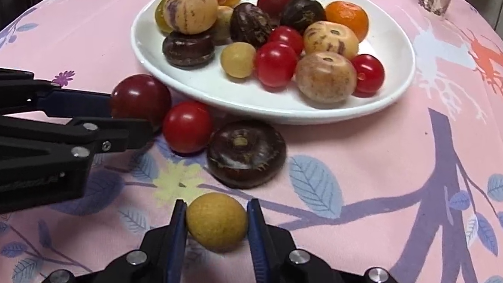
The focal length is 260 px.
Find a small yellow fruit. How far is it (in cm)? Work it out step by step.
Pixel: (217, 221)
Edges: (191, 202), (243, 240)
Span in pixels = √((243 − 191)² + (240 − 202)²) = 64 px
Actual span ≈ 2.9 cm
Distance from the camera = focal length × actual span ÷ span in pixels = 260 × 2.9 ÷ 64 = 11.8 cm
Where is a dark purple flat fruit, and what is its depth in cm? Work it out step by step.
Pixel: (246, 153)
Edges: (206, 154), (286, 154)
Span in pixels = 286 − 206 = 80 px
Actual span ≈ 4.3 cm
Distance from the camera = focal length × actual span ÷ span in pixels = 260 × 4.3 ÷ 80 = 14.0 cm
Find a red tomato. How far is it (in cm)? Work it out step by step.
Pixel: (187, 127)
Edges: (176, 153), (198, 102)
Span in pixels = √((198 − 176)² + (153 − 102)²) = 56 px
Actual span ≈ 3.3 cm
Distance from the camera = focal length × actual span ÷ span in pixels = 260 × 3.3 ÷ 56 = 15.3 cm
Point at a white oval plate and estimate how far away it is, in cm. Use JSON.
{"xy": [394, 92], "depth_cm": 14.0}
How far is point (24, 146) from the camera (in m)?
0.073
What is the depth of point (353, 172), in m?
0.147
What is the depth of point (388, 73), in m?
0.184
